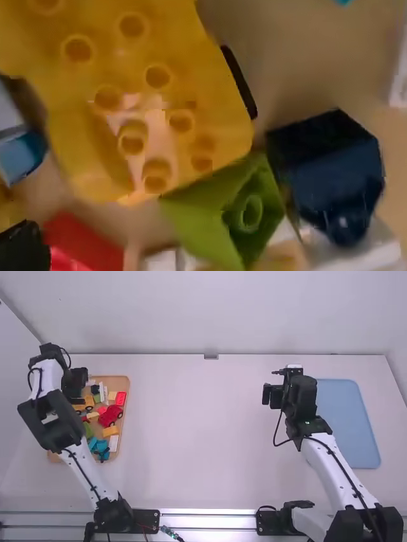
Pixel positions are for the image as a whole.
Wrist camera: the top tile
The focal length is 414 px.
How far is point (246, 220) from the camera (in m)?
0.15
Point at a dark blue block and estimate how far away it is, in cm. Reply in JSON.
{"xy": [327, 168], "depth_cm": 14.0}
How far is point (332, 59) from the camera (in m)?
0.16
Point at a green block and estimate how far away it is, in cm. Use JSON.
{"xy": [232, 214], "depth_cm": 14.7}
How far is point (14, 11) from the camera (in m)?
0.10
